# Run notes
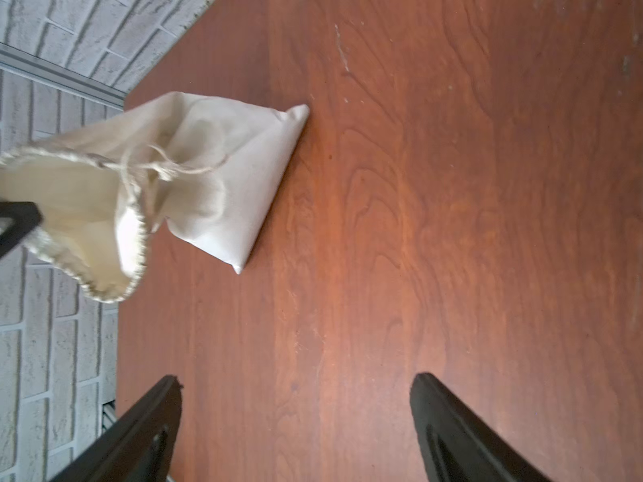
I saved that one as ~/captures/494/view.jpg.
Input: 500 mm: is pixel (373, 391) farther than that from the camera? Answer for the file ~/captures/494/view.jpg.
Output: No.
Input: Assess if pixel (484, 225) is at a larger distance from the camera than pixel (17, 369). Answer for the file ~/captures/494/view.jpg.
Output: No.
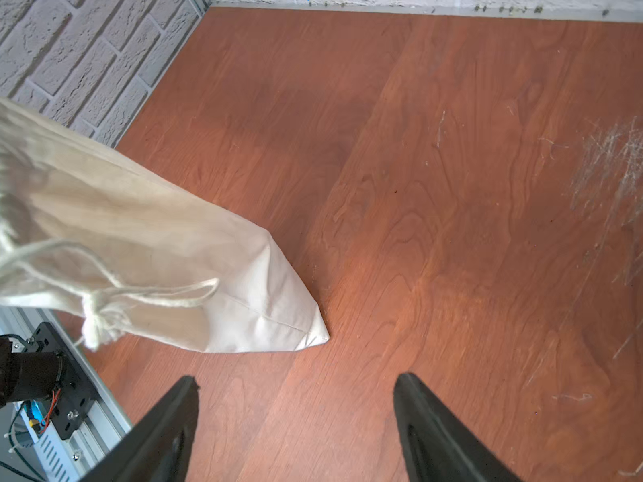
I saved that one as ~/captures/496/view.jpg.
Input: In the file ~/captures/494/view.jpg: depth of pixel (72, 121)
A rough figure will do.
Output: The range from the camera to pixel (72, 121) is 595 mm.
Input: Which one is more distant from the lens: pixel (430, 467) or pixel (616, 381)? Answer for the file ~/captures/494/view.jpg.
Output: Of the two, pixel (430, 467) and pixel (616, 381), the farther is pixel (616, 381).
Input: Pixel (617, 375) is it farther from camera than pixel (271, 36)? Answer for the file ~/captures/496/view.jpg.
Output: No.
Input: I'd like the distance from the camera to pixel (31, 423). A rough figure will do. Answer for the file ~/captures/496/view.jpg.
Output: The distance from the camera to pixel (31, 423) is 382 mm.
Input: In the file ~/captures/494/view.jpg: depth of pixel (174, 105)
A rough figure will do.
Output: Pixel (174, 105) appears at a camera distance of 247 mm.
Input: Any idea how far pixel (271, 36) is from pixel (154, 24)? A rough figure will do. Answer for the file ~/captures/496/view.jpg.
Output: The direct distance between pixel (271, 36) and pixel (154, 24) works out to 324 mm.
